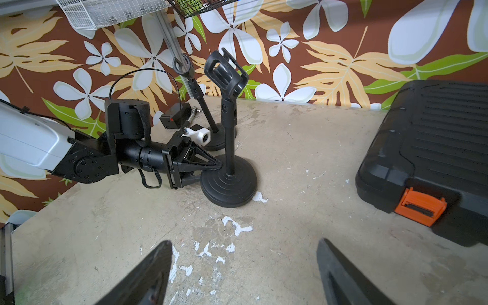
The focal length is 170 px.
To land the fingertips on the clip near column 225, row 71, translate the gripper two centimetres to the left, eight centimetres up and seventeen centimetres forward.
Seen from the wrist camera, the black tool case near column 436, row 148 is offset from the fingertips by twenty-five centimetres to the right.
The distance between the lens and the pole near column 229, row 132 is twenty-seven centimetres.
